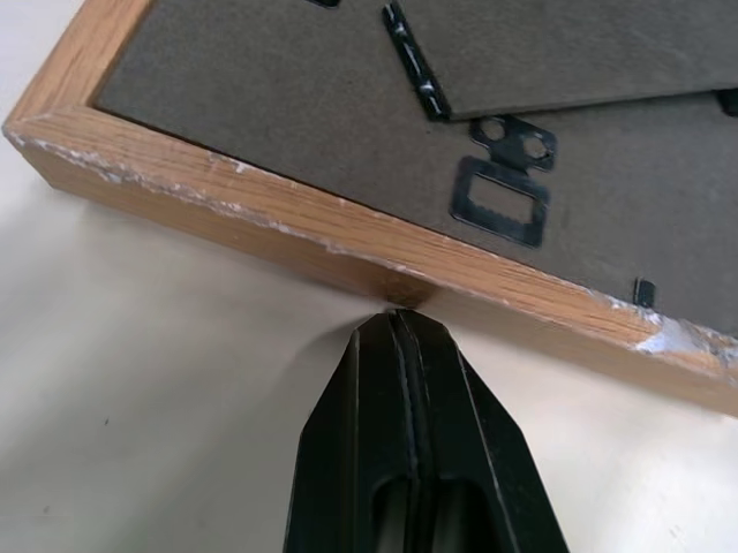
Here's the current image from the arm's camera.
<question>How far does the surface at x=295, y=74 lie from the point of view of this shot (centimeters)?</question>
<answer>8.9</answer>
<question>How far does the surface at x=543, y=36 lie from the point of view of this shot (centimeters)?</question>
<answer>10.9</answer>
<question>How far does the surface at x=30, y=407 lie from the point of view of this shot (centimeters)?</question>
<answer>9.0</answer>
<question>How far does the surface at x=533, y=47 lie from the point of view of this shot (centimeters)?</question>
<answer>10.7</answer>
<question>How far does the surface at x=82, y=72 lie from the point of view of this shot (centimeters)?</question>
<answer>7.6</answer>
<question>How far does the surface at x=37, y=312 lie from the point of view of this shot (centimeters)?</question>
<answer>9.4</answer>
